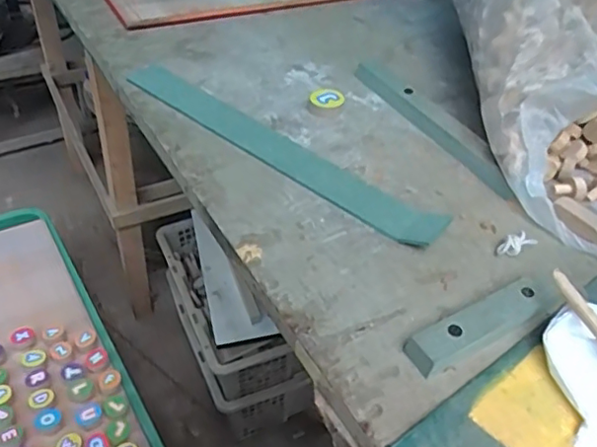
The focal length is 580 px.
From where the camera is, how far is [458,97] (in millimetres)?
537

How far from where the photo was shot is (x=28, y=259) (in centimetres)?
95.2

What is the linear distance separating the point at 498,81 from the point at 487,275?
0.512ft

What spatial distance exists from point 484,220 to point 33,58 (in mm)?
1385

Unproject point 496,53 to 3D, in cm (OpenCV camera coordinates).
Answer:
(15.2, -13.0, 44.5)

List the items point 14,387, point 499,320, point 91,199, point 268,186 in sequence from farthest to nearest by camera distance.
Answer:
point 91,199
point 14,387
point 268,186
point 499,320

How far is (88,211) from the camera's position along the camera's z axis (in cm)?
139.9

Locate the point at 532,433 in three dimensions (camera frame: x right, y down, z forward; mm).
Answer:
(120, 108, 295)

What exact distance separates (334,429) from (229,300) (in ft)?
2.13

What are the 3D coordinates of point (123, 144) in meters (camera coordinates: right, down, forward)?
(-0.285, -0.129, 0.941)

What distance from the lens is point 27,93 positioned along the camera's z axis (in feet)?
5.26

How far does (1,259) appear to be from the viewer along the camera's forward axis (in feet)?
3.10

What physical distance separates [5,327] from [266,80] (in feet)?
1.88

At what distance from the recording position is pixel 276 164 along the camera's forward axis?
432 mm

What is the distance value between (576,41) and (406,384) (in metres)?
0.29

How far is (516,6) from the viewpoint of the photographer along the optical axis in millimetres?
439

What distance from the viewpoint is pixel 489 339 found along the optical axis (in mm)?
328

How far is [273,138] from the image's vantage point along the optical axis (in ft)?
1.50

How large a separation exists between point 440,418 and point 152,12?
0.47m

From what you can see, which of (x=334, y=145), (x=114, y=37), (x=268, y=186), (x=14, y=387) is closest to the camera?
(x=268, y=186)

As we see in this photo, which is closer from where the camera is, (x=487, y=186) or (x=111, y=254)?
(x=487, y=186)

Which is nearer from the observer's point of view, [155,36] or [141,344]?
[155,36]

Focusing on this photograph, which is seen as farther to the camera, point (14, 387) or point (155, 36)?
point (14, 387)
